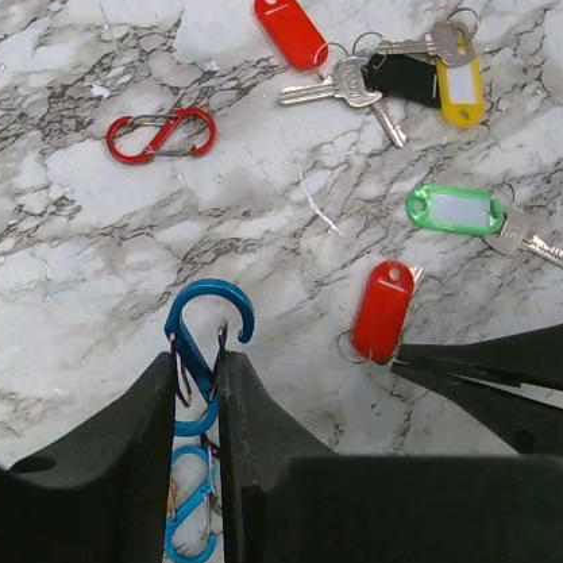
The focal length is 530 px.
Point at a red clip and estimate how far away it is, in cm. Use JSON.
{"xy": [168, 122], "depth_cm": 24.5}
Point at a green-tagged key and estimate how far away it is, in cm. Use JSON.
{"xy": [452, 209], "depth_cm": 26.0}
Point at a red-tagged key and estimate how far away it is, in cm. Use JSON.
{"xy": [284, 20], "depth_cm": 25.9}
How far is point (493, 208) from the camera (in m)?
0.258
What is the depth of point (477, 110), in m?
0.264
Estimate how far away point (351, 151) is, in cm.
26.0
